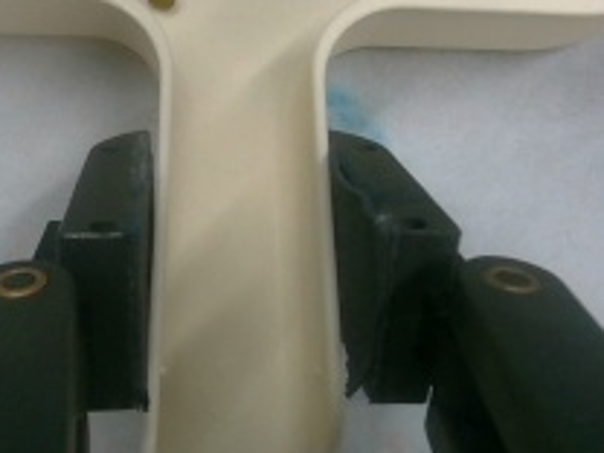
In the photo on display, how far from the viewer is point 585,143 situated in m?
0.13

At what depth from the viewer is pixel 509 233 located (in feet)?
0.40

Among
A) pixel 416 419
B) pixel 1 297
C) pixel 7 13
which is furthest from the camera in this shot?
pixel 416 419

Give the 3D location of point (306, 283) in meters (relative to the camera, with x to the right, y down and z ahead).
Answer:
(0.000, 0.009, 0.102)

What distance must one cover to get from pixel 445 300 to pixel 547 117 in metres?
0.07

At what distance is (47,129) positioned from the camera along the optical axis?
11.0cm

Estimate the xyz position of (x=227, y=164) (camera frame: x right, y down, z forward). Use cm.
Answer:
(-1.2, -1.0, 10.3)

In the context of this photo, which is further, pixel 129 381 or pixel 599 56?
pixel 599 56

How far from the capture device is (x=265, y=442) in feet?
0.32

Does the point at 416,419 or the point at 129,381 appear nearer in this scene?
the point at 129,381

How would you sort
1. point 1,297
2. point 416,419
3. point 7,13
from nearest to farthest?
point 1,297
point 7,13
point 416,419

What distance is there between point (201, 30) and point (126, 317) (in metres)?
0.06

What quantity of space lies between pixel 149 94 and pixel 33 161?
0.03 metres

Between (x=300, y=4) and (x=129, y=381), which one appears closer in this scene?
(x=129, y=381)

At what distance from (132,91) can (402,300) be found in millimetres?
64

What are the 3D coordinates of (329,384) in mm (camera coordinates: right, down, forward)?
(4, 23, 95)

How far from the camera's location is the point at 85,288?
0.07 metres

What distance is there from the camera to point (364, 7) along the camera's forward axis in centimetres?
9.7

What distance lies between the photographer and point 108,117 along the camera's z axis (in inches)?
4.42

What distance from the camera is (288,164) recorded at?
105 millimetres

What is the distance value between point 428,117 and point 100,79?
6.2 centimetres

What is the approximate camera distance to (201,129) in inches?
4.08

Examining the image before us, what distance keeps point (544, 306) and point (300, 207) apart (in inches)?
1.82
